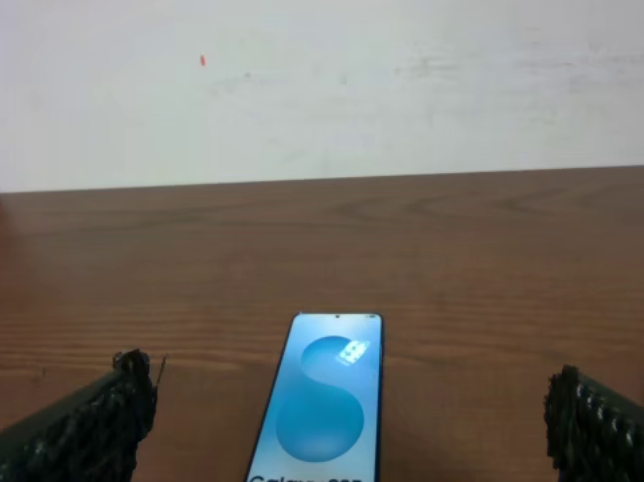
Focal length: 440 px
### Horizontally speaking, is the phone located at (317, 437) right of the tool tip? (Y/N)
N

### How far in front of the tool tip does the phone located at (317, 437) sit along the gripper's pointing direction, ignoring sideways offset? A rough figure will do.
112 millimetres

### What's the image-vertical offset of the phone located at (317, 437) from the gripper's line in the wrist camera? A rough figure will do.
down 148 millimetres

